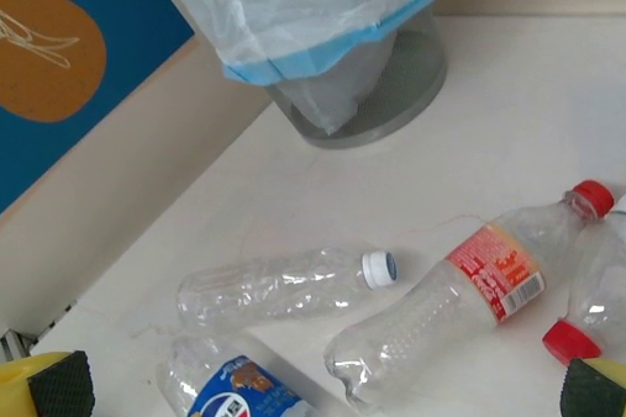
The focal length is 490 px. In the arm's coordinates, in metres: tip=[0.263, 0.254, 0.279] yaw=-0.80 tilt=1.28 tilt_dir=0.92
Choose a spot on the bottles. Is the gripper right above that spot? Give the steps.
Bottles: at (434, 317)
Going straight down, the gripper lands: below the image
Offset right in the image ≈ -0.022 m
Offset up in the image ≈ 0.141 m
Image right, in the arm's axes = (cos(yaw), sin(yaw)) = (cos(-0.80), sin(-0.80)) = (0.697, -0.717)
Image up, in the arm's axes = (-sin(yaw), cos(yaw)) = (0.717, 0.697)
Move = offset right × image right + offset up × image up = -0.022 × (0.697, -0.717) + 0.141 × (0.717, 0.697) = (0.086, 0.114) m
Target = tip + move = (0.263, 0.254) + (0.086, 0.114) = (0.349, 0.368) m
Distance to move = √(0.086² + 0.114²) = 0.143 m
Lined up (within 0.02 m)? 0.143 ≥ 0.02, so no
